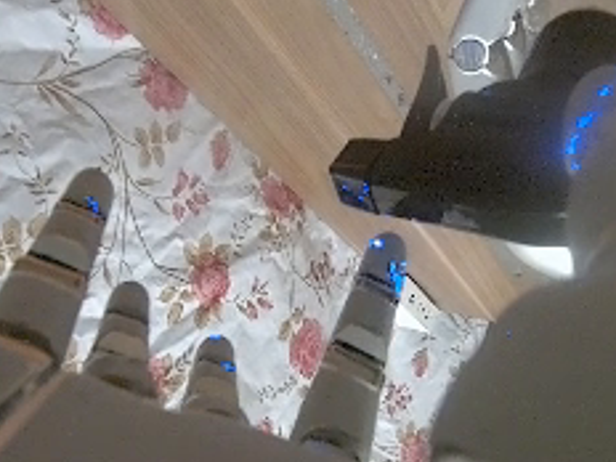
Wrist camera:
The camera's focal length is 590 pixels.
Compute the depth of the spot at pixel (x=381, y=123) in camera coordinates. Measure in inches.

About 22.7 inches from the camera.

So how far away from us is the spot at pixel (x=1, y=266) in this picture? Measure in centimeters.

About 52.0 centimeters.

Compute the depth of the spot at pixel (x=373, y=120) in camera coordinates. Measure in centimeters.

Looks like 57.6 centimeters.

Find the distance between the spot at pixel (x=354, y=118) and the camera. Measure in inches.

Looks like 23.1 inches.

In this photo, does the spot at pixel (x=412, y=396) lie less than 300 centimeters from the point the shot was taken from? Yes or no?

yes

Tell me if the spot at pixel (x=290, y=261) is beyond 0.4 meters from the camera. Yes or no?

yes

